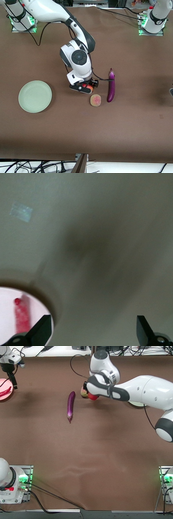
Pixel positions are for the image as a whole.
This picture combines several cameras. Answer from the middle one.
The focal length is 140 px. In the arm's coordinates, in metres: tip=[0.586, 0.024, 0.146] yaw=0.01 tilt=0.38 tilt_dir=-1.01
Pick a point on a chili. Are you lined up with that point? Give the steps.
Chili: pixel (22, 315)
Where the gripper would land: (83, 265)
Gap right in the picture ~ -0.136 m
Gap up in the picture ~ -0.092 m
Picture right, in the arm's axes = (cos(yaw), sin(yaw)) = (cos(0.01), sin(0.01)) = (1.000, 0.010)
Picture up, in the arm's axes = (-sin(yaw), cos(yaw)) = (-0.010, 1.000)
Move = gap right * picture right + gap up * picture up = -0.136 * (1.000, 0.010) + (-0.092) * (-0.010, 1.000) = (-0.135, -0.093) m
Target = tip + move = (0.586, 0.024) + (-0.135, -0.093) = (0.451, -0.069) m
Distance to move = sqrt((-0.135)**2 + (-0.093)**2) = 0.164 m
Lined up (within 0.02 m)? 0.164 >= 0.02, so no
